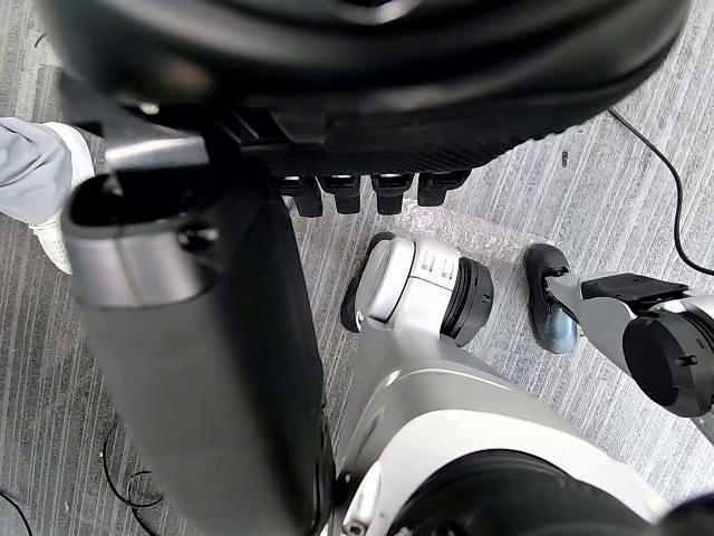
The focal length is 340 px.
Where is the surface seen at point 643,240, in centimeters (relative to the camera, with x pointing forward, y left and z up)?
(60.3, -49.6, 5.9)

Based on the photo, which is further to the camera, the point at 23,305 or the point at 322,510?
the point at 23,305

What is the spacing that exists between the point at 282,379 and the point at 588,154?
27.68 inches

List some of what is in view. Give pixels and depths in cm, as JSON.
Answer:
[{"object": "floor", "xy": [624, 166], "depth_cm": 58.9}]

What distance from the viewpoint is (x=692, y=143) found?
572 millimetres

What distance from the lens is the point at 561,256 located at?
58.8cm

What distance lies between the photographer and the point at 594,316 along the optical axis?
16.19 inches

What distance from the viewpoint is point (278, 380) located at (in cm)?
6.0

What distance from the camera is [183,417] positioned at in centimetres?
5.3

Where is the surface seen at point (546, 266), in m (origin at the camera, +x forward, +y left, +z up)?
(0.583, -0.313, 0.013)

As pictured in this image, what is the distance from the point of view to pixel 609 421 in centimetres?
65.5

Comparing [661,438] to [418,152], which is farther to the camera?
[661,438]

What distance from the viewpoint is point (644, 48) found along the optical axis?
1.71 inches

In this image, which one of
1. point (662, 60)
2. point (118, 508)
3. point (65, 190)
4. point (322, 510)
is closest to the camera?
point (662, 60)

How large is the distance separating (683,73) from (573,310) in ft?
1.525

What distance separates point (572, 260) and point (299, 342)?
2.208 feet

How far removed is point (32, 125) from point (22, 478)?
2.745 feet

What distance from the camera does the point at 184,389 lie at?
5.1 centimetres
